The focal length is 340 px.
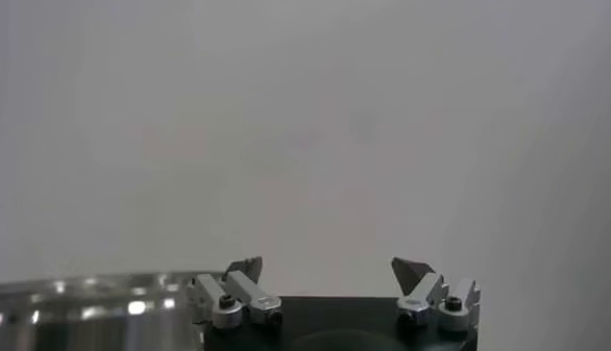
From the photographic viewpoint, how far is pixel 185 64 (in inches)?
22.09

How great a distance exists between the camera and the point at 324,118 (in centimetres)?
55.9

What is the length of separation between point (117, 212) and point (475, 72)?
637 millimetres

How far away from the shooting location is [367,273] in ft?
1.873

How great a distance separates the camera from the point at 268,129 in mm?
564

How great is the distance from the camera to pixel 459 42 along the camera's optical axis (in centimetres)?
54.3

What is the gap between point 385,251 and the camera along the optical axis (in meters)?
0.568

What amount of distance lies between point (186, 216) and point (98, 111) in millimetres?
224

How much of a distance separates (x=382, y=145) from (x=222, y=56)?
296mm

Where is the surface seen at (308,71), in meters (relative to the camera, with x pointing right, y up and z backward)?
(0.004, 0.168, -0.555)

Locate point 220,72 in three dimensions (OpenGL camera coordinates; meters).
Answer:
(-0.138, 0.167, -0.560)

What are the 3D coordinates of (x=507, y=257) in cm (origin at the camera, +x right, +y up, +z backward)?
(33.9, -13.8, -55.9)

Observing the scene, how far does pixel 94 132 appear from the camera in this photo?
573 millimetres

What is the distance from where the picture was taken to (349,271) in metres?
0.572

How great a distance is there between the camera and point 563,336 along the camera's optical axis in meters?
0.558

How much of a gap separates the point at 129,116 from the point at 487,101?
0.586m

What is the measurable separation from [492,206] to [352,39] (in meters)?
0.358

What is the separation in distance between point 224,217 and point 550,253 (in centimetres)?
54.8
